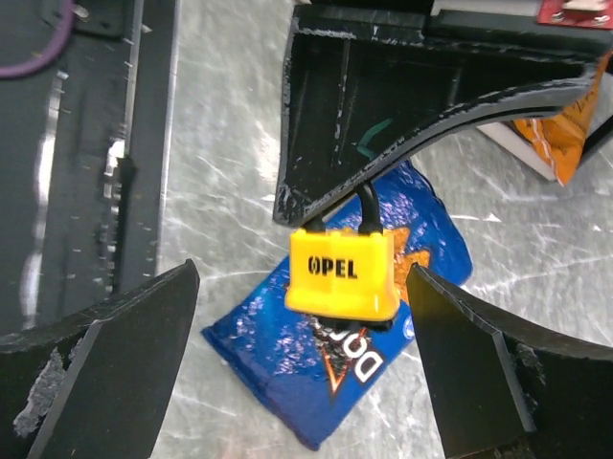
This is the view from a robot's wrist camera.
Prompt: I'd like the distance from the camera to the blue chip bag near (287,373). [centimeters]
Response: about 36.9 centimeters

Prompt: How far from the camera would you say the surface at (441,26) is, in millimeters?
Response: about 111 millimeters

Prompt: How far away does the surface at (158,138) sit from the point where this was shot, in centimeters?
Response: about 39.1 centimeters

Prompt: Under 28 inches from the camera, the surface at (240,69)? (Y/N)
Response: Y

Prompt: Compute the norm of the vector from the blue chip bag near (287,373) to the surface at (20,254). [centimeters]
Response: about 27.0 centimeters

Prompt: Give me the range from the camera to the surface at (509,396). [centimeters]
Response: about 7.0 centimeters

